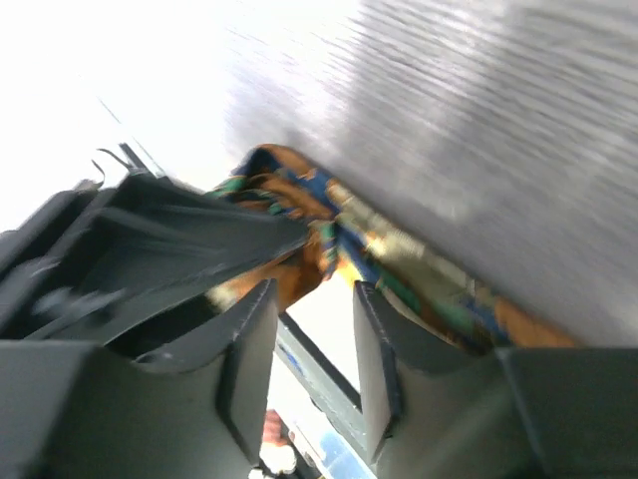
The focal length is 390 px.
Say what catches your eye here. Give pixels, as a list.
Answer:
- tie [399,270]

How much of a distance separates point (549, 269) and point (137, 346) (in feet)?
0.500

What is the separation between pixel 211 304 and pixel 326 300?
82 mm

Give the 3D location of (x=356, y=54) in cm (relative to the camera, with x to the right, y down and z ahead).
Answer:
(1.0, -5.2, 11.0)

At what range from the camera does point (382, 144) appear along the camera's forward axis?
12.2cm

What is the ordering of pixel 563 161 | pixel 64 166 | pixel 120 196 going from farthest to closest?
1. pixel 64 166
2. pixel 120 196
3. pixel 563 161

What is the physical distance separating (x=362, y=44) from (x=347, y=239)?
3.01 inches

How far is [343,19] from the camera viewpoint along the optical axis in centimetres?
10.7

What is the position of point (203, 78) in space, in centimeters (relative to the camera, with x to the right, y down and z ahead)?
(-6.2, -8.5, 20.5)

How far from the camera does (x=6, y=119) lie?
2.066 ft

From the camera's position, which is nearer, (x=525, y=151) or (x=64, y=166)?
(x=525, y=151)

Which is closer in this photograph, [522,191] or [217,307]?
[522,191]

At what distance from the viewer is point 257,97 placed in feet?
0.557

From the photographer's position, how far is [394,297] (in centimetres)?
14.7

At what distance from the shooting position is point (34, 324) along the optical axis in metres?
0.124

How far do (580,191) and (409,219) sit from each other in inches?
2.21

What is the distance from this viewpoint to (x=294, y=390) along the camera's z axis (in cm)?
49.1

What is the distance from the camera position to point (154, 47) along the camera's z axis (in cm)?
24.1
